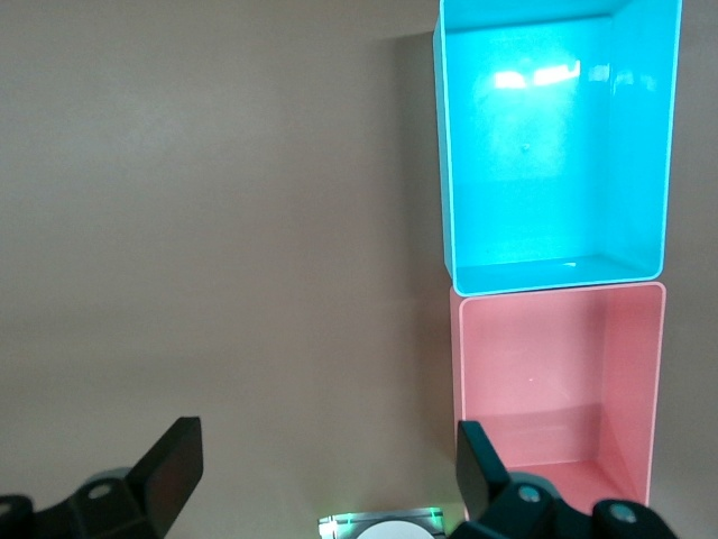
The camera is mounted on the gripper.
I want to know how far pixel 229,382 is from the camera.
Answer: ~627 mm
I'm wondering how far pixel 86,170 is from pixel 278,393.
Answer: ~396 mm
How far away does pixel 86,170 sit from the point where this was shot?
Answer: ~559 mm
